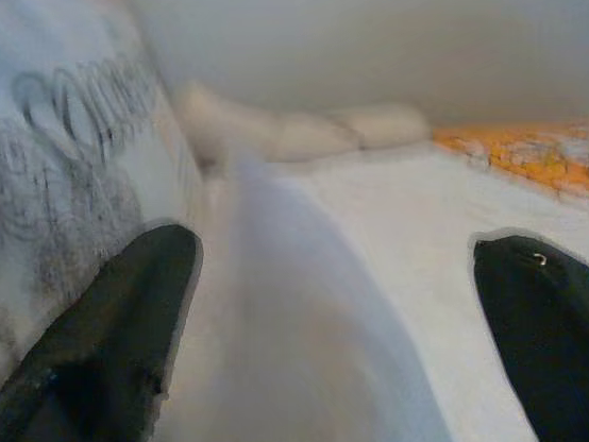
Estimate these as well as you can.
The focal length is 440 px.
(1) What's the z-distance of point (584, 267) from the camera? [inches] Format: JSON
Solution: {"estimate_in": 3.0}
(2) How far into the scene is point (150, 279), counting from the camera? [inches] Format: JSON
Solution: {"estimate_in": 3.0}
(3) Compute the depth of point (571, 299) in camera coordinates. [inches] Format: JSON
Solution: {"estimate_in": 2.7}
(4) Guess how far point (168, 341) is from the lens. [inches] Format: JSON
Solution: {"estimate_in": 3.3}
